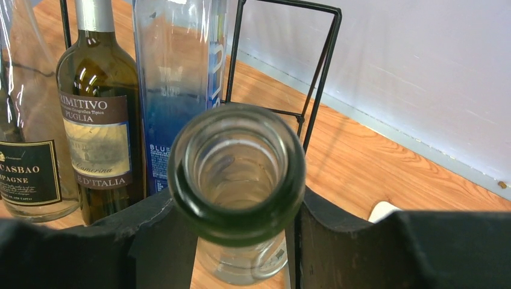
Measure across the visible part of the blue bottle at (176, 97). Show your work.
Physical size: about 6.7 cm
Edge pixels: (141, 97), (220, 97)
Size in the image = 220 - 141 = 79 px
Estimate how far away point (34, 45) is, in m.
0.248
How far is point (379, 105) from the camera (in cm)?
39.4
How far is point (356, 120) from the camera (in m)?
0.411
